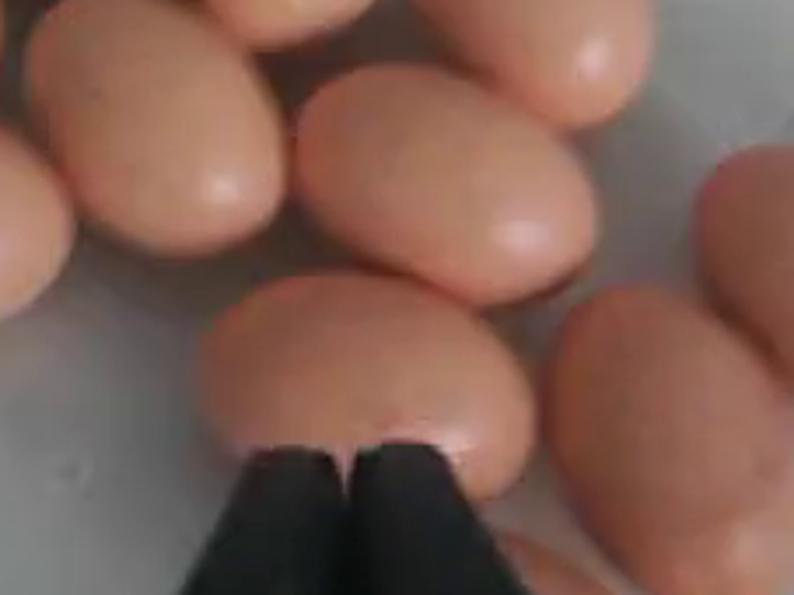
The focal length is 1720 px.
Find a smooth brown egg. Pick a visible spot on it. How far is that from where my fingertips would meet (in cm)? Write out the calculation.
Where the fingertips would meet: at (340, 578), depth ≈ 12.0 cm
Smooth brown egg: at (337, 358), depth ≈ 28.6 cm
Forward = object depth - fingertip depth = 28.6 - 12.0 = 16.6 cm
Right of the fingertips ≈ 0.2 cm
Down from the fingertips ≈ 1.0 cm
Distance = √(forward² + right² + down²) = √(16.6² + 0.2² + 1.0²) = 16.6 cm
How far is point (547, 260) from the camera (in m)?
0.303
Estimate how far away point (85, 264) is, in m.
0.339
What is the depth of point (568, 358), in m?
0.301
